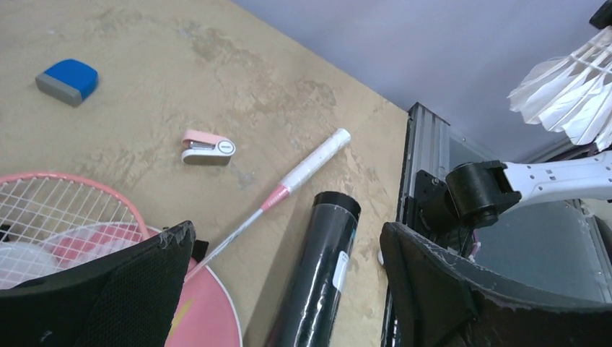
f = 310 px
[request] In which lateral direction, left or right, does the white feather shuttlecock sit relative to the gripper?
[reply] Easy: right.
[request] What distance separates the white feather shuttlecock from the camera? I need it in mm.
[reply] Close to 186 millimetres.
